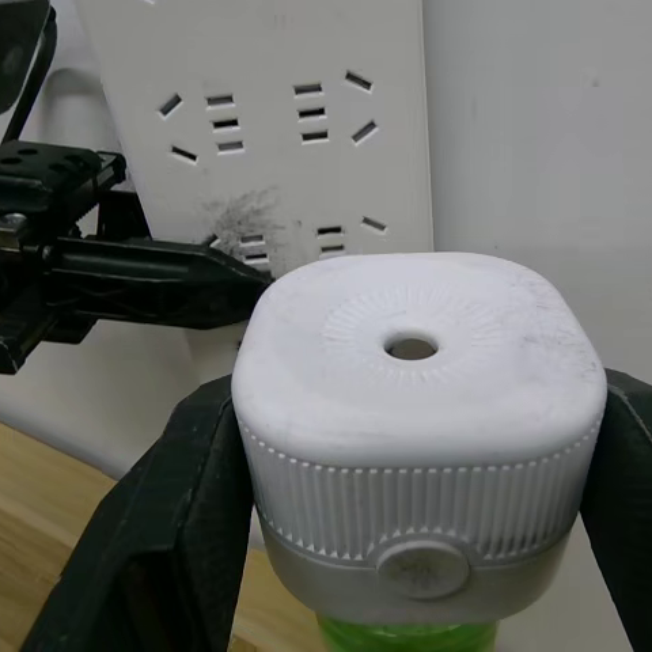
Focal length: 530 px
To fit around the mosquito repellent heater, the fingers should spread 5 centimeters.
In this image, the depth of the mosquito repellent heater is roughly 7 centimeters.
